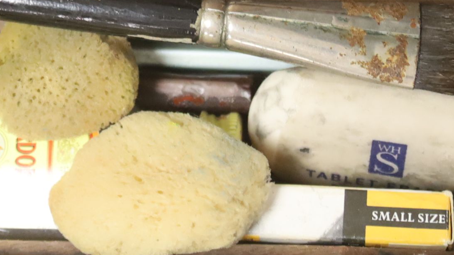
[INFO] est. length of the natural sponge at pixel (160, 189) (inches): 1.7
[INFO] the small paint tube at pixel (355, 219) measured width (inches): 0.4
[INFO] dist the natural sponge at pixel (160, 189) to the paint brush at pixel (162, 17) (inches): 1.4
